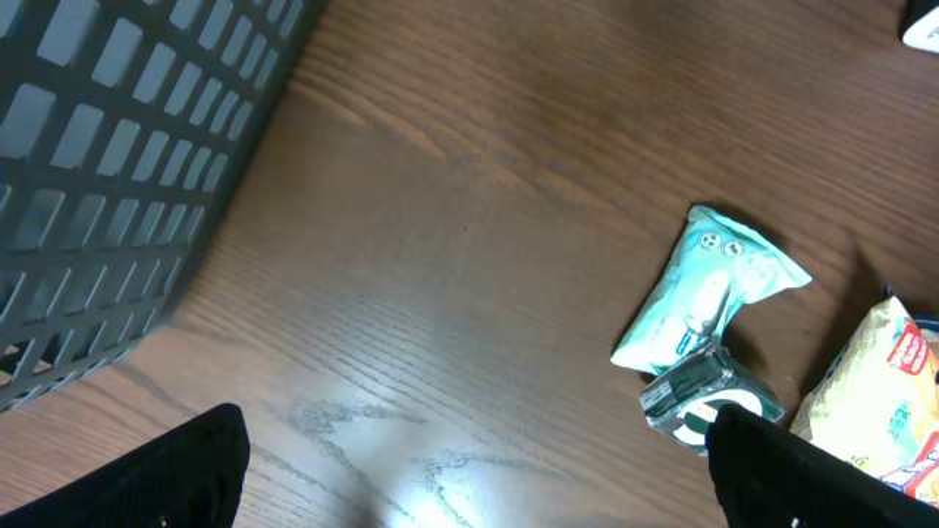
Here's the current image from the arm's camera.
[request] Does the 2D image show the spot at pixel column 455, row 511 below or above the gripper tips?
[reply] below
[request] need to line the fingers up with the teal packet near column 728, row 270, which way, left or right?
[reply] right
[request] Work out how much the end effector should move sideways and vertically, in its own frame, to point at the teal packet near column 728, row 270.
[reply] 7 in to the right, then 3 in down
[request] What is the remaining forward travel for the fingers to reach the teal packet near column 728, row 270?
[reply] approx. 8 in
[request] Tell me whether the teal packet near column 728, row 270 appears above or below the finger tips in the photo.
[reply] above
